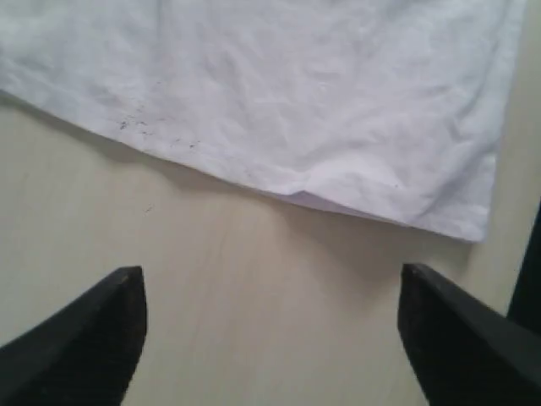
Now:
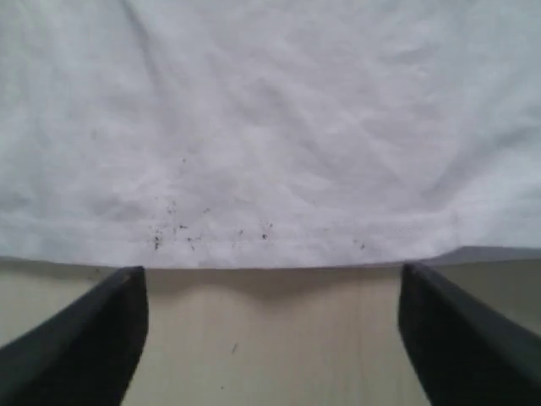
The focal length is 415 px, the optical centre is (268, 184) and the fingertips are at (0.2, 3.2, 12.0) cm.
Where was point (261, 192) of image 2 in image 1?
[200, 121]
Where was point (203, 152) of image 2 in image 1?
[172, 82]
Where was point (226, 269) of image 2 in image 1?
[161, 158]
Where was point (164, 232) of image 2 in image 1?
[130, 121]
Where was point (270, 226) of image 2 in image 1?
[198, 141]
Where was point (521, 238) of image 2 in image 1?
[335, 196]
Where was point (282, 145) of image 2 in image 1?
[224, 98]
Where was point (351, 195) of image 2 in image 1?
[254, 143]
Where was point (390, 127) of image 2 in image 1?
[293, 112]
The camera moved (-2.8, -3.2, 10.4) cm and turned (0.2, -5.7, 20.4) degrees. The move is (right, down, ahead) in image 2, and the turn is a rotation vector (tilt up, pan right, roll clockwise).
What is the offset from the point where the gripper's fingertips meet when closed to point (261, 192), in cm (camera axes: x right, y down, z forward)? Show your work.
Match in image 1: (200, 121)
Lens distortion: small
Corrected for the turn = (200, 121) rotated by (-0.2, 5.7, -20.4) degrees = (224, 143)
Shift in y = 143 - 192 = -49 px
Pixels from centre = 143 - 184 = -41 px
Depth = (focal length * move down - pixels from centre * move ahead) / shift = (415 * (-3.2) - (-41) * 10.4) / (-49) = (-1328 - (-426.4)) / (-49) = -901.6 / (-49) = 18.4 cm
Right of the camera = (x - centre x) * depth / focal length = (261 - 268) * 18.4 / 415 = -0.3 cm
Down from the camera = (y - centre y) * depth / focal length = (192 - 184) * 18.4 / 415 = 0.4 cm
From the fingertips = (right, down, depth) - fingertips = (-0.3, 0.4, 18.4) - (0.2, 3.2, 12.0) = (-0.5, -2.8, 6.4) cm
If I closed now, would that point be between the fingertips? no
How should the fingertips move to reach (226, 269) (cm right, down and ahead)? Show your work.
Match in image 1: (161, 158)
Lens distortion: small
Corrected for the turn = (161, 158) rotated by (-0.2, 5.7, -20.4) degrees = (201, 191)
Shift in y = 191 - 269 = -78 px
Pixels from centre = 191 - 184 = 7 px
Depth = (focal length * move down - pixels from centre * move ahead) / shift = (415 * (-3.2) - 7 * 10.4) / (-78) = (-1328 - 72.8) / (-78) = -1400.8 / (-78) = 18.0 cm
Right of the camera = (x - centre x) * depth / focal length = (226 - 268) * 18.0 / 415 = -1.8 cm
Down from the camera = (y - centre y) * depth / focal length = (269 - 184) * 18.0 / 415 = 3.7 cm
From the fingertips = (right, down, depth) - fingertips = (-1.8, 3.7, 18.0) - (0.2, 3.2, 12.0) = (-2.0, 0.5, 6.0) cm
If I closed now, would that point be between the fingertips? no
